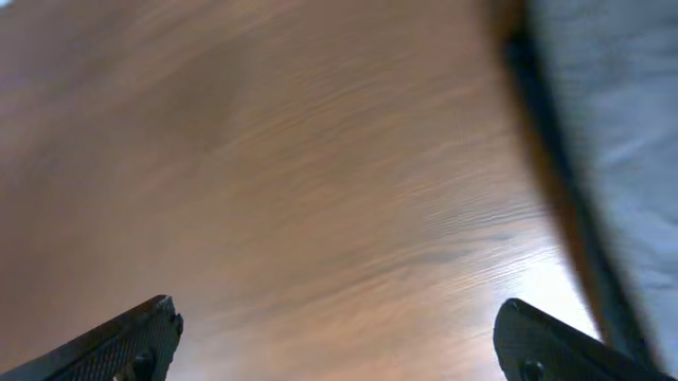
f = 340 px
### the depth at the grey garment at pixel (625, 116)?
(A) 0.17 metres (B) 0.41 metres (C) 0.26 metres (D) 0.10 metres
(C) 0.26 metres

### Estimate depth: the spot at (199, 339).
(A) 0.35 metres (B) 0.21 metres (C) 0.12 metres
(A) 0.35 metres

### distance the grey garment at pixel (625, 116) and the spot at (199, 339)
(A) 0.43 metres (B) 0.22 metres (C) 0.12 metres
(A) 0.43 metres

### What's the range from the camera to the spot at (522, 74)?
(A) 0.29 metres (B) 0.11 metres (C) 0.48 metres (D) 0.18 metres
(A) 0.29 metres

